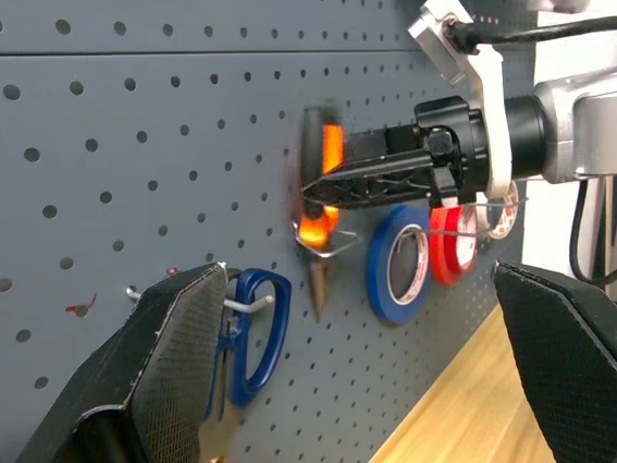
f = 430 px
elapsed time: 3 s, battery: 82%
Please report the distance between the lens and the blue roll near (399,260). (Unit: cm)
41.4 cm
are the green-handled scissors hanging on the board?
there are scissors hanging on the board, but their handles are blue, not green.
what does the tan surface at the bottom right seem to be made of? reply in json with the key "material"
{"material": "wood"}
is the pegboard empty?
no, there are several things hanging on it.
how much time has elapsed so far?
3 seconds have elapsed.
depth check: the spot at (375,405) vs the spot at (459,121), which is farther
the spot at (375,405)
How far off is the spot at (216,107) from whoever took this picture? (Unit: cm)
24.5 cm
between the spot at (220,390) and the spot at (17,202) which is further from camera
the spot at (220,390)
